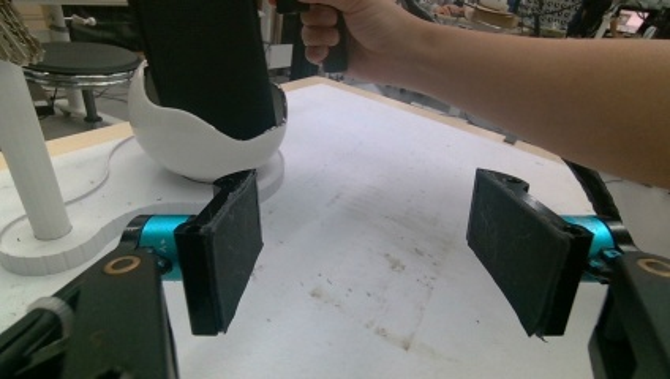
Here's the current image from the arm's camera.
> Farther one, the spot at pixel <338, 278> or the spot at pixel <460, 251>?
The spot at pixel <460, 251>.
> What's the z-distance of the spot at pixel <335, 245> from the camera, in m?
Roughly 0.292 m.
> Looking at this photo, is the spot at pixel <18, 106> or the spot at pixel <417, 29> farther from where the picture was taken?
The spot at pixel <417, 29>.
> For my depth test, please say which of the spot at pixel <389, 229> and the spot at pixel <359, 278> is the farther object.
The spot at pixel <389, 229>.
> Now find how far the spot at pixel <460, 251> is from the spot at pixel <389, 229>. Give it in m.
Roughly 0.067 m.
